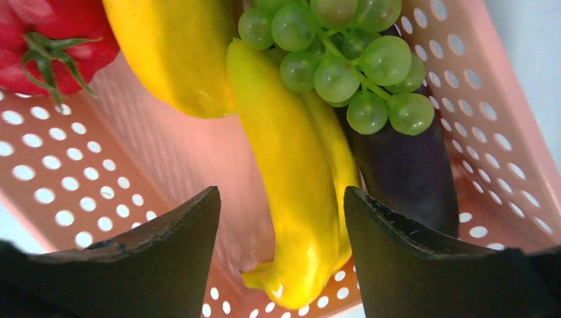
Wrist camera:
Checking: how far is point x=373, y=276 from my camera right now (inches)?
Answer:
Approx. 4.0 inches
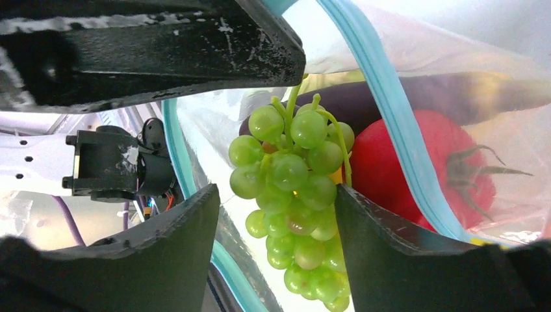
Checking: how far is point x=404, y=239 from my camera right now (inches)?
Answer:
Approx. 3.0 inches
